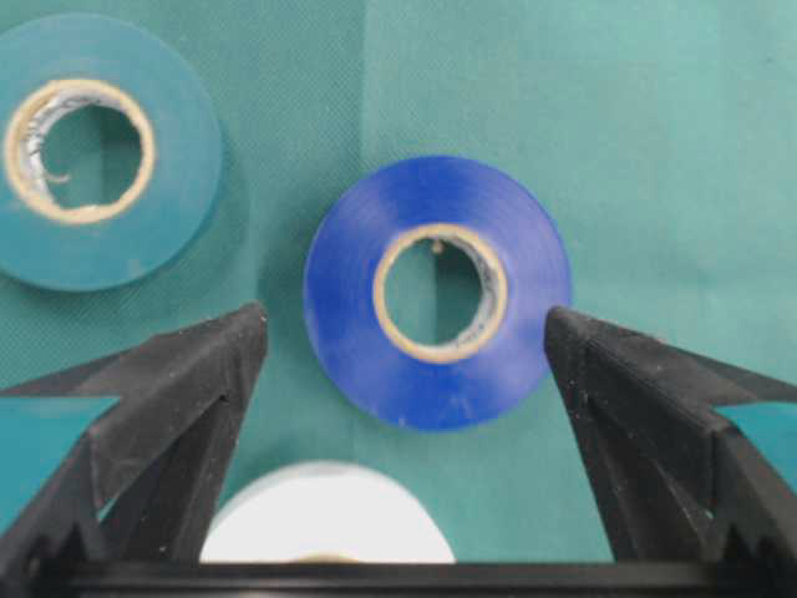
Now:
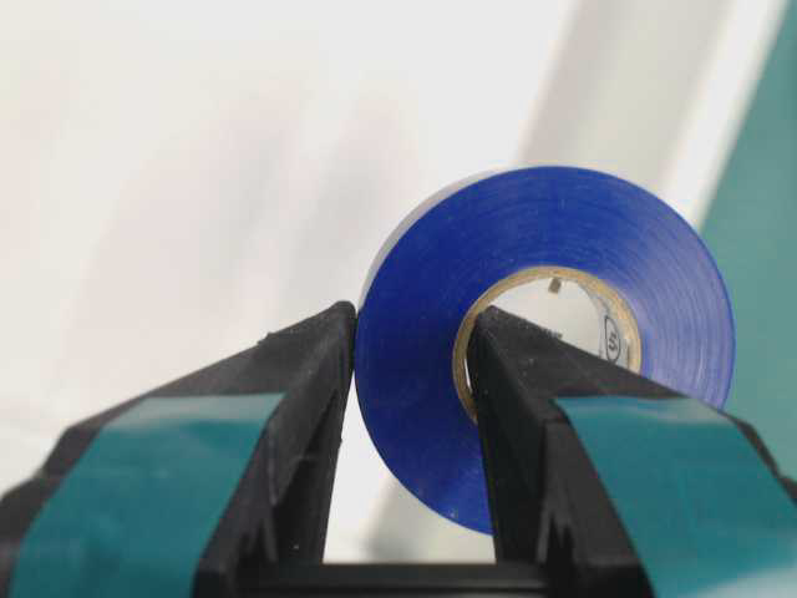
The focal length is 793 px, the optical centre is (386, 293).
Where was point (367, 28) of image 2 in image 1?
out of view
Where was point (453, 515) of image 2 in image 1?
moved
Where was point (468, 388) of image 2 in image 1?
moved
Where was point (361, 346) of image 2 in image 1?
moved
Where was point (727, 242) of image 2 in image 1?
out of view
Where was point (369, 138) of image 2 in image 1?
out of view
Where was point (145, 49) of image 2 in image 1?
out of view
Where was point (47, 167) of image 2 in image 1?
out of view
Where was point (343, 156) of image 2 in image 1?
out of view
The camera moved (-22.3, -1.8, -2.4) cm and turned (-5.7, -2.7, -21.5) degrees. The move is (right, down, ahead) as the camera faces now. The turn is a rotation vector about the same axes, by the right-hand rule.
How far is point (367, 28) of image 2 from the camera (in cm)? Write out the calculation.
Same point in image 1: out of view, so can't triangulate
Depth by eye ≈ 22.5 cm
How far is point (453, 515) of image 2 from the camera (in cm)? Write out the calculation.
Same point in image 1: it moved, so can't triangulate
Depth by eye ≈ 14.2 cm
